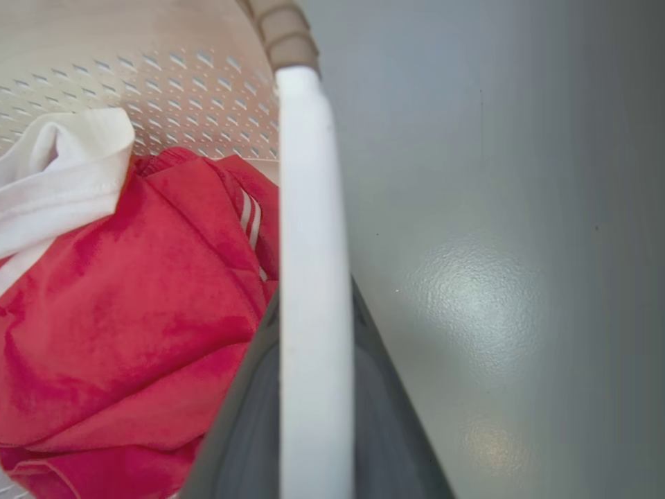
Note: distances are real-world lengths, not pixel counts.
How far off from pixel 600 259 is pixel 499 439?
0.363 feet

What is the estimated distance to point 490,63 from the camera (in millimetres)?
210

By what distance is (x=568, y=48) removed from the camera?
200 mm

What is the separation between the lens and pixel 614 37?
195mm

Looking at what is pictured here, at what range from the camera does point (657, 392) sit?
17.6 cm

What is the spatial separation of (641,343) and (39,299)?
0.978ft

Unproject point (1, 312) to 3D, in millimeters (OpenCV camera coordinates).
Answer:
(-166, 32, 150)

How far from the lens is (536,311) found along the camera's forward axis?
0.192 metres

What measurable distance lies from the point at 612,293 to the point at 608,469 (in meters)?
0.090

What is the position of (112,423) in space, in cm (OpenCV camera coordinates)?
(-10.1, 8.1, 14.5)

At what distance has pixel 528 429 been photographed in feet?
0.617

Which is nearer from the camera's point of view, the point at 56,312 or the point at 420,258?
the point at 56,312

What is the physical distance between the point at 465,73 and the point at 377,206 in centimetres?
9.8

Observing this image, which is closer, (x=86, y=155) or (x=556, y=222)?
(x=86, y=155)

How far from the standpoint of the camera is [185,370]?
14.8 cm

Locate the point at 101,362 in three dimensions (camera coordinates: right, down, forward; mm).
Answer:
(-106, 52, 145)

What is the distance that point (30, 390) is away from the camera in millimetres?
144

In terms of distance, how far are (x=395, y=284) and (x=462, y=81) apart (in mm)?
131

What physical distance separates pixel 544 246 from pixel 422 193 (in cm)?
7.2

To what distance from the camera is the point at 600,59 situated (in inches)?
7.72
